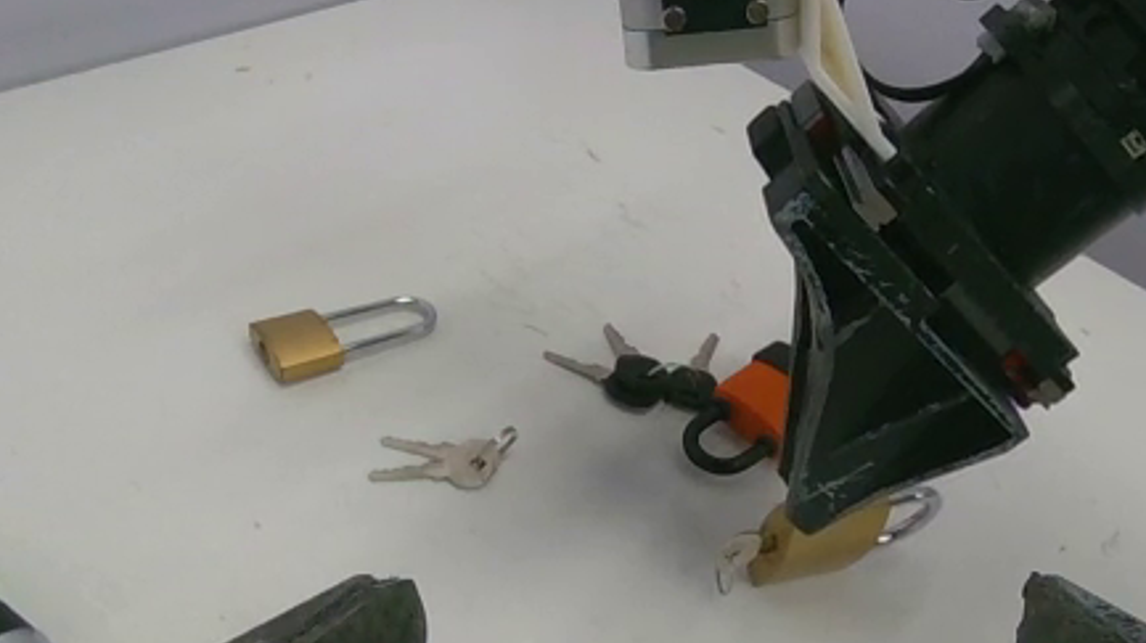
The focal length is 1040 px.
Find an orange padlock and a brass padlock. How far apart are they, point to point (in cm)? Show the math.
Orange padlock: pixel (747, 406), depth ≈ 42.1 cm
Brass padlock: pixel (300, 345), depth ≈ 40.3 cm
Offset in the image plane ≈ 17.6 cm
Depth offset = 42.1 − 40.3 = 1.8 cm
Distance = √(offset in the image plane² + depth offset²) = √(17.6² + 1.8²) = 17.7 cm
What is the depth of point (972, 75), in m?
0.26
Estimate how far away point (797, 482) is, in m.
0.32
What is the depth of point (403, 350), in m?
0.43
